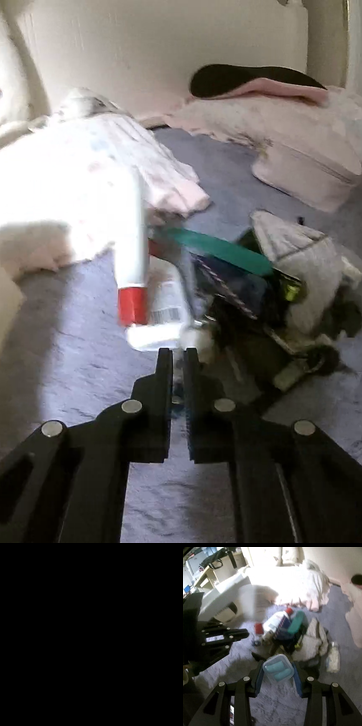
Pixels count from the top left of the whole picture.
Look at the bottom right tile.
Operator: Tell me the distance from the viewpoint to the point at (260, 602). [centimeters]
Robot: 36.3
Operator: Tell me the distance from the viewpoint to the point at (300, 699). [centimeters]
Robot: 16.0
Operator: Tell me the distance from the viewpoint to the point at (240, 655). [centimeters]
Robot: 24.9
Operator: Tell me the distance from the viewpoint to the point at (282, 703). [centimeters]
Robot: 16.1
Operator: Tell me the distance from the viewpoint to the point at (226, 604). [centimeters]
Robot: 26.7
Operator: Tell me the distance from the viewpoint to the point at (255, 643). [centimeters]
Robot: 26.2
